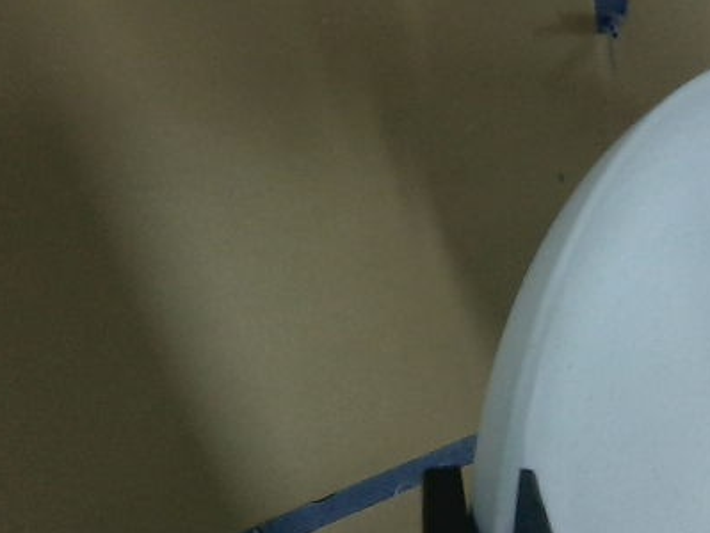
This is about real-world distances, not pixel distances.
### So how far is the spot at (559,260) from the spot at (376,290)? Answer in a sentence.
The segment joining the spot at (559,260) and the spot at (376,290) has a length of 0.080 m.

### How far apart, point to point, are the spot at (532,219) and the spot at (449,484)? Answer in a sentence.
The Euclidean distance from the spot at (532,219) to the spot at (449,484) measures 0.105 m.

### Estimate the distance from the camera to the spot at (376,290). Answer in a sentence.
The z-distance from the camera to the spot at (376,290) is 0.229 m.

